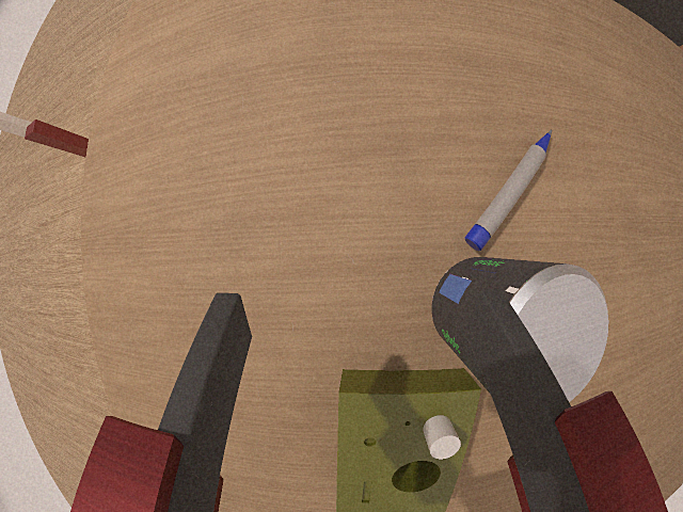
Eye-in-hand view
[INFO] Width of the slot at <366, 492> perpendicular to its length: 0.6cm
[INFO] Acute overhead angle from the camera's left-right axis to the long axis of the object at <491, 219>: 49°
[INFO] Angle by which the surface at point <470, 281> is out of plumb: 0°
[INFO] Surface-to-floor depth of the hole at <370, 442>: 0.4cm
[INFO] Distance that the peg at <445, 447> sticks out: 2.5cm
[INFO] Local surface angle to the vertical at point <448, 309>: 0°
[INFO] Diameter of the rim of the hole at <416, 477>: 4.0cm
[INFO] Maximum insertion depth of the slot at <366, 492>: 0.3cm
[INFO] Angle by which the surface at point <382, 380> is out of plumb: 0°
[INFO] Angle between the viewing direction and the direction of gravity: 4°
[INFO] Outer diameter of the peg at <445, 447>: 2.1cm
